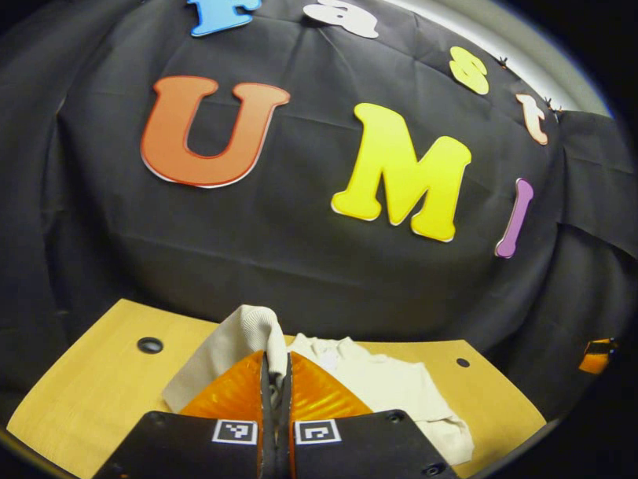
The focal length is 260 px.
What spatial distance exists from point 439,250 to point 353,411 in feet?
1.915

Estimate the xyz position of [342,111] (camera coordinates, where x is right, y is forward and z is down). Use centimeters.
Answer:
(6.2, 47.8, -31.2)

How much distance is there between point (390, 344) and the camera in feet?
1.992

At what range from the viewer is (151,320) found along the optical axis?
410mm

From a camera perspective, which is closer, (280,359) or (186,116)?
(280,359)

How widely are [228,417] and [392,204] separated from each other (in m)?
0.524

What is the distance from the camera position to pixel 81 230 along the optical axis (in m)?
0.390

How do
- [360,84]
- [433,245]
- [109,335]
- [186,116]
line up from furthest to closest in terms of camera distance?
[433,245] > [360,84] > [186,116] > [109,335]

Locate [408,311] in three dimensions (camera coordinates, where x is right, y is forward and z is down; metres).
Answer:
(0.244, 0.619, 0.211)

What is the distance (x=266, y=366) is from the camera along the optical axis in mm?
112

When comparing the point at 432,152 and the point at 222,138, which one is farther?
the point at 432,152

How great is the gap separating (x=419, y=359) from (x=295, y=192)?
0.561 m

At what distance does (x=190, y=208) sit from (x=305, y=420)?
0.484 m

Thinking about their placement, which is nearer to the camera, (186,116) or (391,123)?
(186,116)

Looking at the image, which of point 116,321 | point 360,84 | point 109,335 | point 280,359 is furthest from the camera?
point 360,84

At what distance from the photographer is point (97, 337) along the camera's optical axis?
0.285 meters

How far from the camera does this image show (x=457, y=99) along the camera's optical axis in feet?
1.740

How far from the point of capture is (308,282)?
53.3 centimetres

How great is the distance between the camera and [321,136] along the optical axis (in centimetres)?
48.2

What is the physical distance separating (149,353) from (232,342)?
1.061ft

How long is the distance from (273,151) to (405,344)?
642 millimetres

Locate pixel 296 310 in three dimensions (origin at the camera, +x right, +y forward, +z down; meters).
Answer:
(-0.048, 0.546, 0.181)

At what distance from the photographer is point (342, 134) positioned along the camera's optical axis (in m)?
0.486
